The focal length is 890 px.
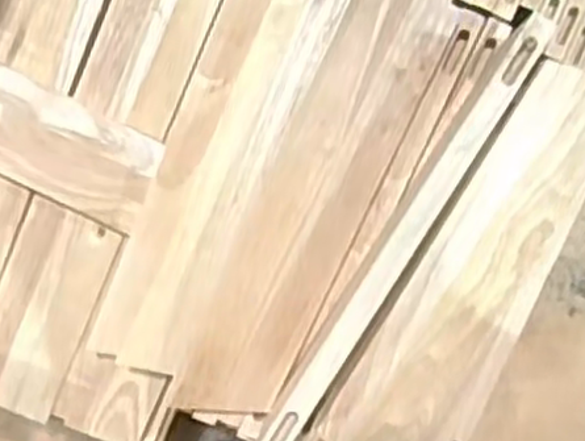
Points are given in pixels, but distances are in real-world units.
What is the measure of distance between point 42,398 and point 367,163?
1.118 ft

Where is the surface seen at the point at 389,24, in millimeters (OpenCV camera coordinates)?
(72, -142, 655)

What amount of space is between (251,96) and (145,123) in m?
0.106

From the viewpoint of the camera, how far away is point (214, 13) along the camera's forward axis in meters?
0.721

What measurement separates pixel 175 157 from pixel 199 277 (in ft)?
0.314

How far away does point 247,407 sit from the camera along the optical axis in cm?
68.6

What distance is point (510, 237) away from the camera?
0.675 metres

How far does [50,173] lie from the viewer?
0.732m

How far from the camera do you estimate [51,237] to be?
2.459 ft

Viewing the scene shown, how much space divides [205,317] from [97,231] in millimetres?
135

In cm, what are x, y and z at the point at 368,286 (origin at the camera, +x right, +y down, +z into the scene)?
(5.4, 4.7, 62.4)

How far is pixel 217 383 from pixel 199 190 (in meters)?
0.147

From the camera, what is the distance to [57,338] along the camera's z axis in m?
0.759

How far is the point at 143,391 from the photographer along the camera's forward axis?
29.86 inches

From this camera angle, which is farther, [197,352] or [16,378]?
[16,378]

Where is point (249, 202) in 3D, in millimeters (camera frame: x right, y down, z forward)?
(-32, -13, 681)

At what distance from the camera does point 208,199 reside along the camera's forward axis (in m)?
0.686

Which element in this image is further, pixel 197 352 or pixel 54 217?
pixel 54 217

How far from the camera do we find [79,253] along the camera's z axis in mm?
752

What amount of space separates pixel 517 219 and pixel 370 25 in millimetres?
183
